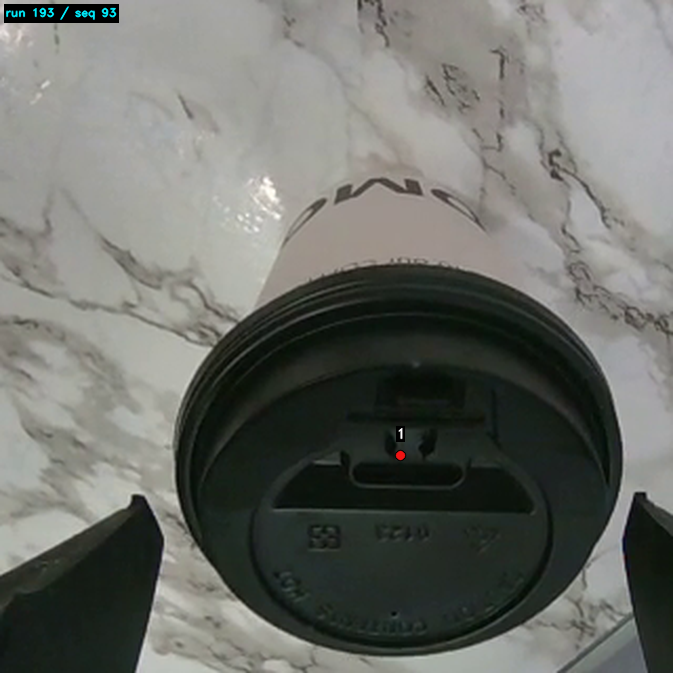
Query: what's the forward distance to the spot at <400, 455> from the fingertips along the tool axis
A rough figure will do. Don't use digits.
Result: one centimetre
